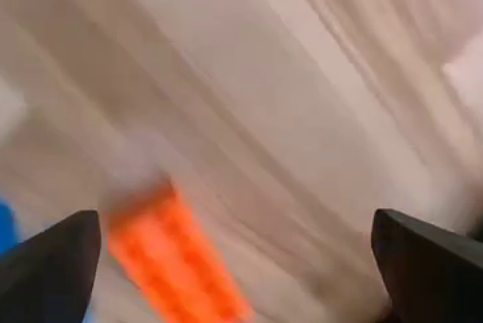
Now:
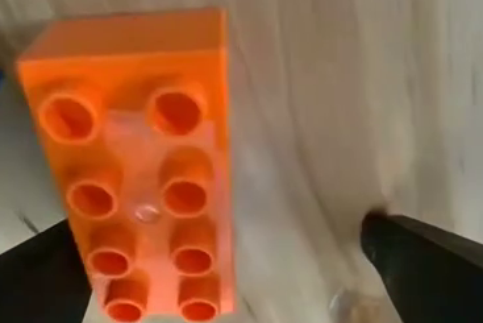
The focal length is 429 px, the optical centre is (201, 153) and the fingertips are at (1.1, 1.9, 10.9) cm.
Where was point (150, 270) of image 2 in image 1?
[196, 312]
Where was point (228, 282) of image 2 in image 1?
[240, 302]
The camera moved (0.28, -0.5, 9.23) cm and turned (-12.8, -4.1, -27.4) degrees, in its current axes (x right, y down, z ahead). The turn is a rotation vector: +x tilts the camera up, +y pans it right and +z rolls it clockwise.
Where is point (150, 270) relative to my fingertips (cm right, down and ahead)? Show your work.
Match in image 1: (196, 312)
Lens distortion: small
Without the rotation = (196, 312) rotated by (12.8, 4.1, 27.4) degrees = (178, 201)
Disparity in y = 201 − 270 = -69 px
Pixels from centre = 201 − 153 = 48 px
Depth = (focal length × move down − pixels from centre × move ahead) / disparity = (429 × (-0.5) − 48 × 9.23) / (-69) = (-214.5 − 443.04) / (-69) = -657.54 / (-69) = 9.5 cm
Right of the camera = (x − centre x) × depth / focal length = (150 − 201) × 9.5 / 429 = -1.1 cm
Down from the camera = (y − centre y) × depth / focal length = (270 − 153) × 9.5 / 429 = 2.6 cm
Offset = (right, down, depth) − fingertips = (-1.1, 2.6, 9.5) − (1.1, 1.9, 10.9) = (-2.2, 0.7, -1.4) cm
If I closed now, would that point be between the fingertips? maybe
